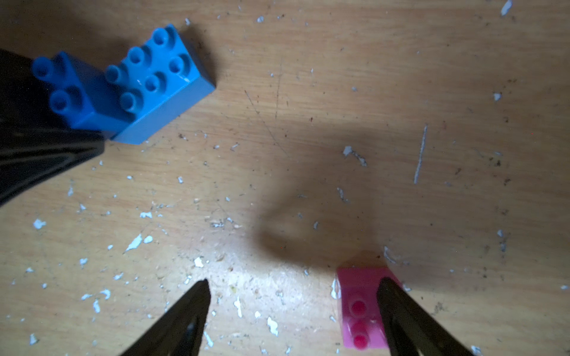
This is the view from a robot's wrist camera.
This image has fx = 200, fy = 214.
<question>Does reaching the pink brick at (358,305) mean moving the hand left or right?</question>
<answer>right</answer>
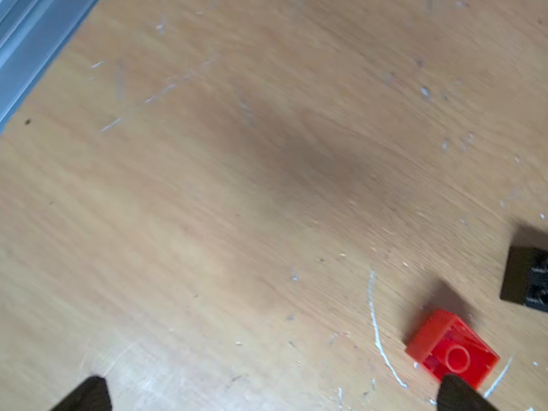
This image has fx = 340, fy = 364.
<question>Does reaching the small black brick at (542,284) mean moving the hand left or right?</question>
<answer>right</answer>
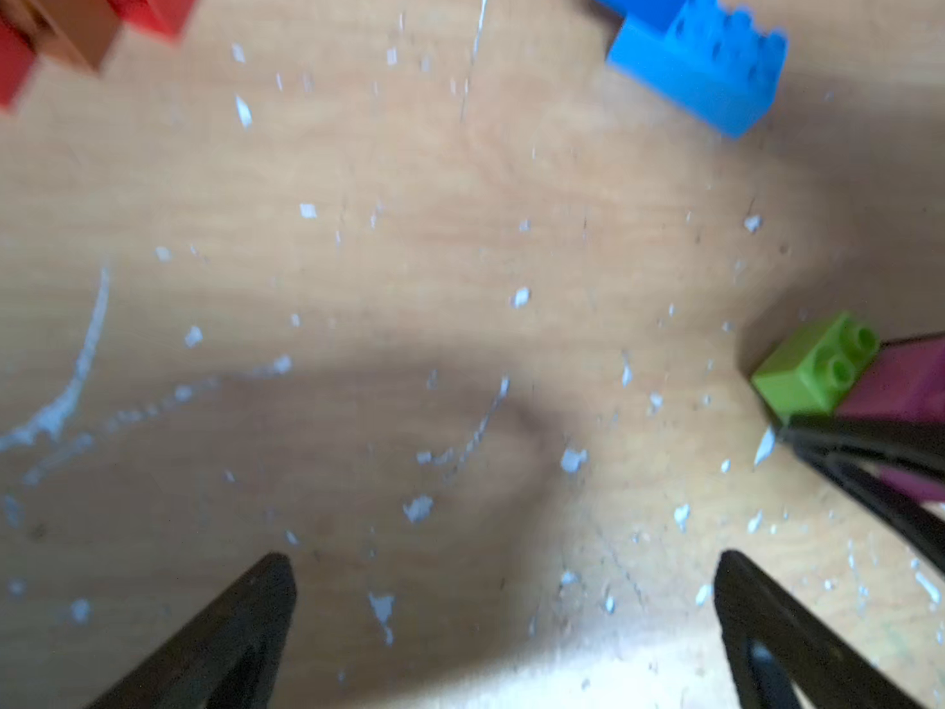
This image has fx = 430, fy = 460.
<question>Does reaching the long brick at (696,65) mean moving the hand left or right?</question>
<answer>right</answer>
